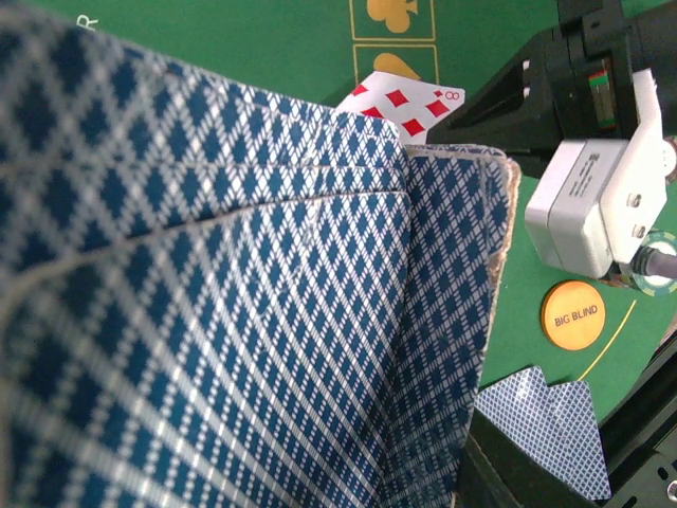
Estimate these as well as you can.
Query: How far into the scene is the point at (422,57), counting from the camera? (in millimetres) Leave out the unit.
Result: 269
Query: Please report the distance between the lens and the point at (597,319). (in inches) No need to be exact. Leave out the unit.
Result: 11
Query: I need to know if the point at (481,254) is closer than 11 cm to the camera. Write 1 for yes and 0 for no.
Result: 1
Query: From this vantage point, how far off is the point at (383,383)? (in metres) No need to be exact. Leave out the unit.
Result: 0.08
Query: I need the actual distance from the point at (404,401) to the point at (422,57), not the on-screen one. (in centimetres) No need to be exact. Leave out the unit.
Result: 25
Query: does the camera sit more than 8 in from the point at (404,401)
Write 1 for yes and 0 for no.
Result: 0
